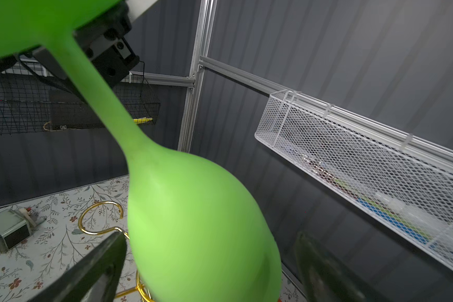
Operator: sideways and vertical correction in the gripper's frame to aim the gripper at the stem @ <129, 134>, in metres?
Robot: 0.034 metres left, 0.057 metres up
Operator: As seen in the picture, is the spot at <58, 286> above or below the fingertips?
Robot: Below
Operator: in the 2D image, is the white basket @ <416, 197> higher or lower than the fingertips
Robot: Higher
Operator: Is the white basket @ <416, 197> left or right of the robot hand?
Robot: Right
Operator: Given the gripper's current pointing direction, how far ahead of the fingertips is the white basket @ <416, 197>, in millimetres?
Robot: 147 millimetres
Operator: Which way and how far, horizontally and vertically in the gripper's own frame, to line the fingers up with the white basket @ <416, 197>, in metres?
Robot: 0.330 metres right, 0.112 metres down
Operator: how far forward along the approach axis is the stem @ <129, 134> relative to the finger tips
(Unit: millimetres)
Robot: 7 millimetres
